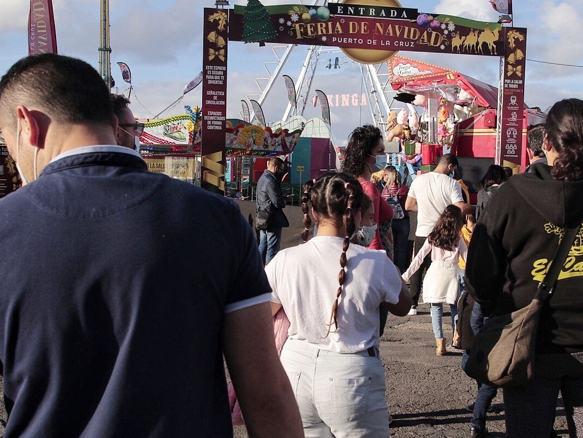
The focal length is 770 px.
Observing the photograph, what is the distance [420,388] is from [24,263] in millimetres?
4855

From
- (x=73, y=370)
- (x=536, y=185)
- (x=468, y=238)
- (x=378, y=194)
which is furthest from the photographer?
(x=468, y=238)

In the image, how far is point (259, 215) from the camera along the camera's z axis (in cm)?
1079

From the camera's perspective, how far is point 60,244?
1449mm

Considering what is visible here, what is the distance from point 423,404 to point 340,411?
9.49ft

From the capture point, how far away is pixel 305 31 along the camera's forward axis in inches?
593

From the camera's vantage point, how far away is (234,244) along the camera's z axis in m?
1.57

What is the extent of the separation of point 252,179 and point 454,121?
7838 mm

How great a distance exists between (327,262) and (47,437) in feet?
5.25

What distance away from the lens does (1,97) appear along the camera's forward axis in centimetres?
170

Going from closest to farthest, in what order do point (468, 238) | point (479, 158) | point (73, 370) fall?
point (73, 370)
point (468, 238)
point (479, 158)

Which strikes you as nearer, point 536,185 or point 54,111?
point 54,111

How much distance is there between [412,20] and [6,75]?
14.5 meters

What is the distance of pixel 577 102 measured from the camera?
3.03m

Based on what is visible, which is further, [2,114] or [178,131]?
[178,131]

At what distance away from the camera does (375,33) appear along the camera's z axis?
50.3ft

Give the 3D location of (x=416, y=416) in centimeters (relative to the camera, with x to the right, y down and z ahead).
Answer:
(86, 136, 523)

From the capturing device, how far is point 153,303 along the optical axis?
1.47 metres

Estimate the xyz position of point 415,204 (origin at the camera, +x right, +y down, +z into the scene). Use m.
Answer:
(1.24, -0.15, 7.72)

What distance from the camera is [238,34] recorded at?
14714mm

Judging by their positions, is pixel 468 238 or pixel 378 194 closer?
pixel 378 194

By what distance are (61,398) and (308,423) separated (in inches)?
61.8

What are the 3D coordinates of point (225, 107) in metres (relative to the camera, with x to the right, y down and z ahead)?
(-1.21, -2.07, 14.65)
